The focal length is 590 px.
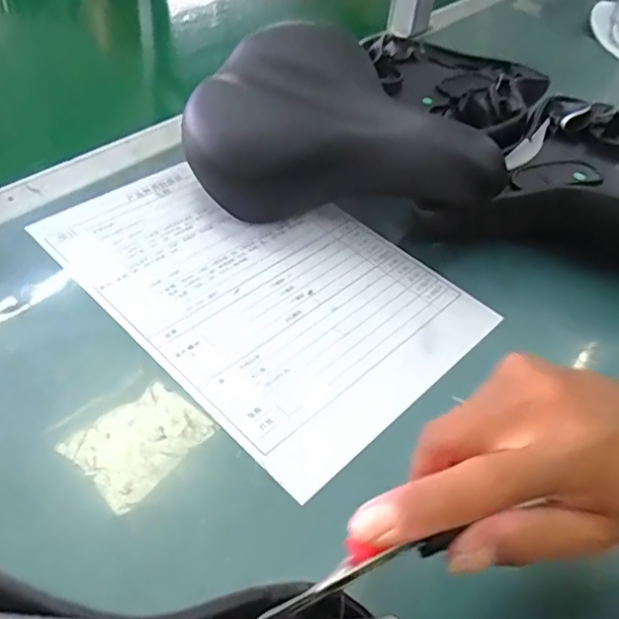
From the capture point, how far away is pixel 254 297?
1.373ft

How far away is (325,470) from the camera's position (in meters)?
0.328

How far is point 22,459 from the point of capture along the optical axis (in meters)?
0.317

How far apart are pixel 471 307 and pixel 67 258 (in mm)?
296

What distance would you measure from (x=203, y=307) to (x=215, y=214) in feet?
0.330

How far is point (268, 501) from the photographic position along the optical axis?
1.017 feet

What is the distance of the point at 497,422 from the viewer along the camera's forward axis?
214 millimetres

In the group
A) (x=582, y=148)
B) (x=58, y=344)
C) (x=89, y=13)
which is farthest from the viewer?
(x=89, y=13)

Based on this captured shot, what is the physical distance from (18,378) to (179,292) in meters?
0.118

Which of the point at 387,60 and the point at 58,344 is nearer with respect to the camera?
the point at 58,344

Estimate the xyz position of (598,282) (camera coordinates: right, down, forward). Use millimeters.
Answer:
(237, -22, 480)

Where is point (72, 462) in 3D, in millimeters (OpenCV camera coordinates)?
(-129, 83, 320)

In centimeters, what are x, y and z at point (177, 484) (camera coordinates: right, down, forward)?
(-7.1, 9.4, 31.4)

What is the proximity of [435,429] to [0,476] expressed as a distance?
0.232 metres

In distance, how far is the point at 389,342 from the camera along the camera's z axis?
40.1 cm

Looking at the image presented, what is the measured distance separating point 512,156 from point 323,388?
0.266 meters

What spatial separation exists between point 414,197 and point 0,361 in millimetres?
306

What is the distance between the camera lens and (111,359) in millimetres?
365

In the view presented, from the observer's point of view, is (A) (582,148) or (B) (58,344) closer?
(B) (58,344)

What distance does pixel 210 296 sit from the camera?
41.4 centimetres

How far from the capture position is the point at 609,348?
495 millimetres

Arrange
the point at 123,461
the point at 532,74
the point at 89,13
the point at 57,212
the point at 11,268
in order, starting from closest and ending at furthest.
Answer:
the point at 123,461
the point at 11,268
the point at 57,212
the point at 532,74
the point at 89,13

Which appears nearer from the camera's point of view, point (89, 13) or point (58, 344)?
point (58, 344)
